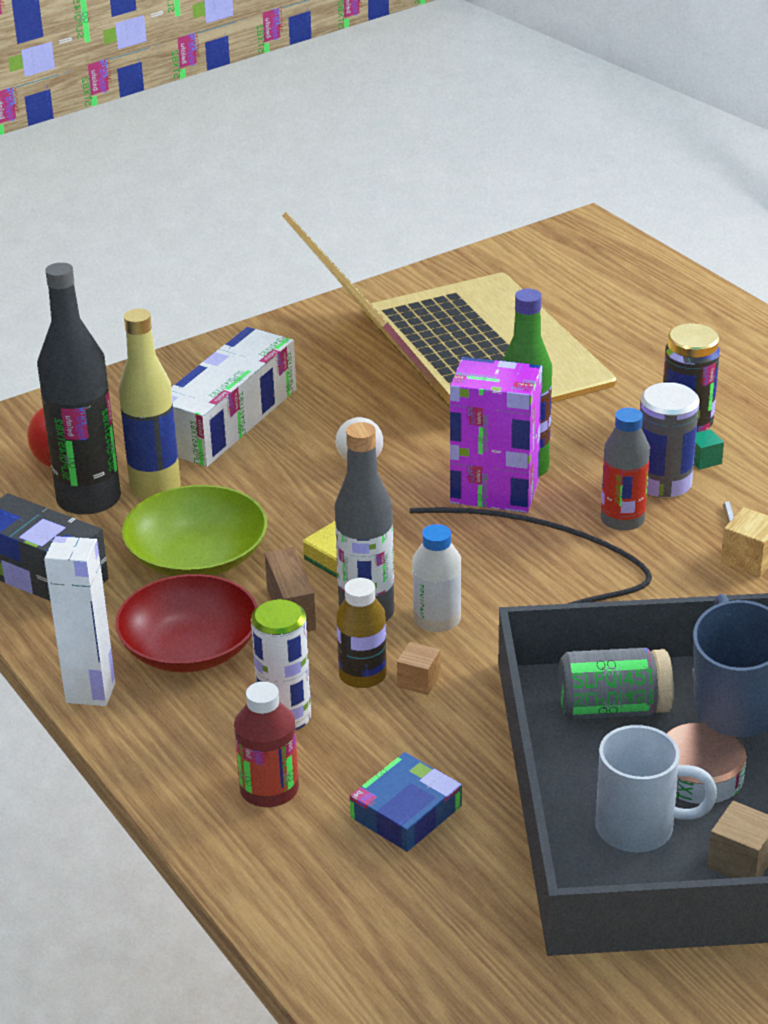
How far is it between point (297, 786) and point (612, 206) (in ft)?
9.75

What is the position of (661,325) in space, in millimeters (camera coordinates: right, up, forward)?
(369, 248, 2610)

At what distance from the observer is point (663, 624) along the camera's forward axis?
201.7cm

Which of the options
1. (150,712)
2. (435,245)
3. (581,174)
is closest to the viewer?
(150,712)

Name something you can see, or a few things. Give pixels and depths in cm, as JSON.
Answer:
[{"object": "cube", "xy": [746, 542], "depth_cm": 214.2}, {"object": "bottle", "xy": [436, 581], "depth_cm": 205.1}]

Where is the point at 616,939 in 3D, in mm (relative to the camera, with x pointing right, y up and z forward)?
(202, -372, 1711)

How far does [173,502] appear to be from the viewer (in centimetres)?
224.9

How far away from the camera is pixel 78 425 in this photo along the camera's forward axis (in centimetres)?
221.0

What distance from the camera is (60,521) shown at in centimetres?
214.9

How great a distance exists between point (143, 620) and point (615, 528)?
54.7 cm

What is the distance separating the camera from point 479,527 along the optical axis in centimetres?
224.4

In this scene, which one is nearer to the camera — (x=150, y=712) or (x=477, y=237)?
(x=150, y=712)

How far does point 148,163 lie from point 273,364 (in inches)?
101.36

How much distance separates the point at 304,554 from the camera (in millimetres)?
2194

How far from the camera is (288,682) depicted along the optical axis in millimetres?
1921

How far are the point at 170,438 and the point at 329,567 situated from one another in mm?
257

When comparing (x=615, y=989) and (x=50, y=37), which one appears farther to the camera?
(x=50, y=37)

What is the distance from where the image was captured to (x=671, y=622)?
2016 millimetres
